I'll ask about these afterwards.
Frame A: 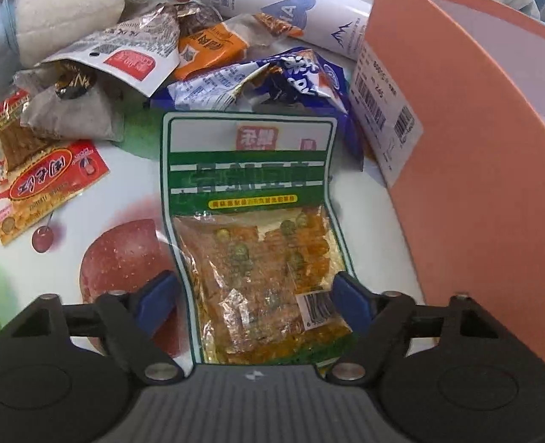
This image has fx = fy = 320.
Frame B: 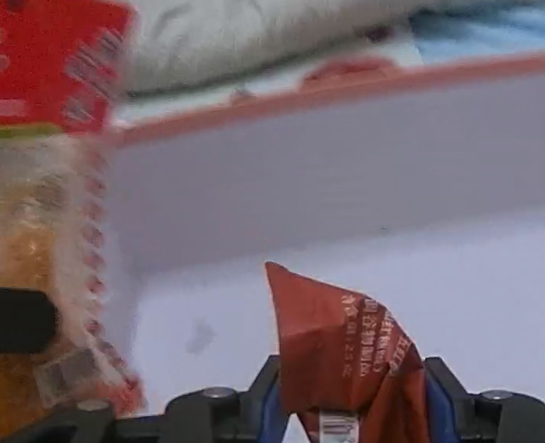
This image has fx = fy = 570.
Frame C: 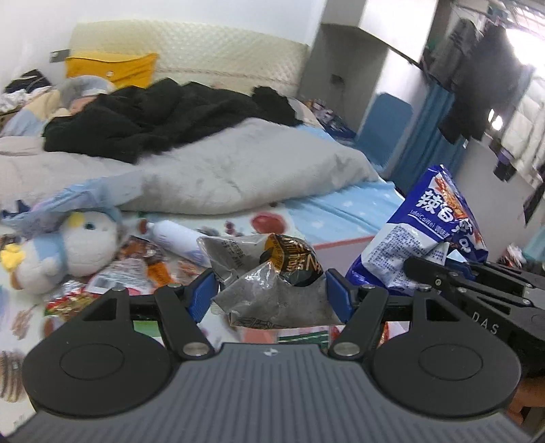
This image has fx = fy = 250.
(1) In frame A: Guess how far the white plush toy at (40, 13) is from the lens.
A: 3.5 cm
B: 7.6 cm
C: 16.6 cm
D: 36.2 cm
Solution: C
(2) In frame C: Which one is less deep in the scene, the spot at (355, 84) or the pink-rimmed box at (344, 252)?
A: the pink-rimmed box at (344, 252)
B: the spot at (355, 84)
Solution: A
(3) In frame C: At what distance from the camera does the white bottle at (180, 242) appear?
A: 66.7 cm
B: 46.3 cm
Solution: B
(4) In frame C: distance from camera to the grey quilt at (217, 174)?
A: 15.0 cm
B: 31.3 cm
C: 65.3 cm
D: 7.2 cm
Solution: C
